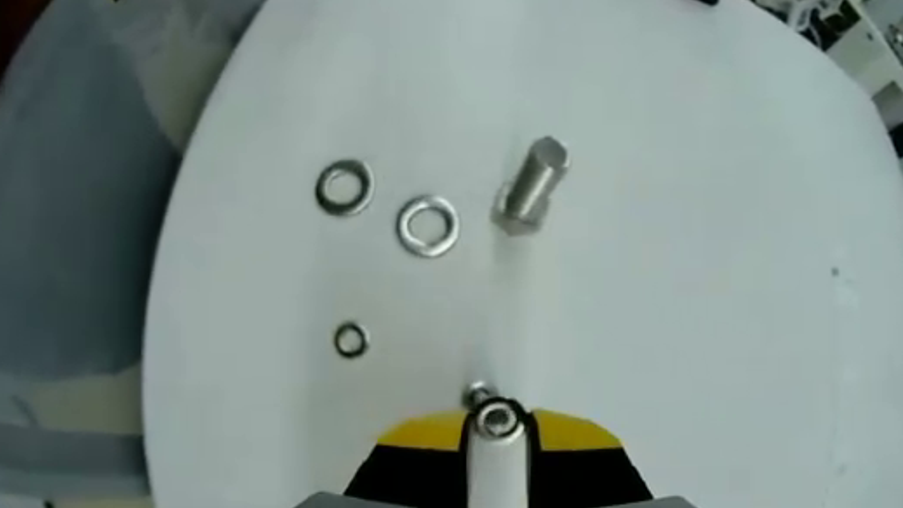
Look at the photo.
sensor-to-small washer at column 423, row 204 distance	207 millimetres.
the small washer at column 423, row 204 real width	34 millimetres.
